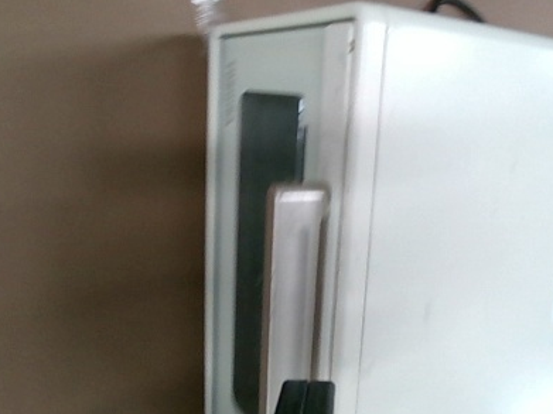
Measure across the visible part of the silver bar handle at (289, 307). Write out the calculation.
True size ≈ 2.4 cm
Endpoints: (263, 306), (314, 309)
Size in the image = √((314 − 263)² + (309 − 306)²) = 51 px
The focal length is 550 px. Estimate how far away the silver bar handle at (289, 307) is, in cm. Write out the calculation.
Depth = focal length × true size / size in the image = 550 × 2.4 / 51 = 25.9 cm
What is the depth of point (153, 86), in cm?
38.3
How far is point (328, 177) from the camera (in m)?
0.256
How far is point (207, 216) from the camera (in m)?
0.427
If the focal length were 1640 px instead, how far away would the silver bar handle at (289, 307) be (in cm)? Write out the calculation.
Depth = focal length × true size / size in the image = 1640 × 2.4 / 51 = 77.2 cm
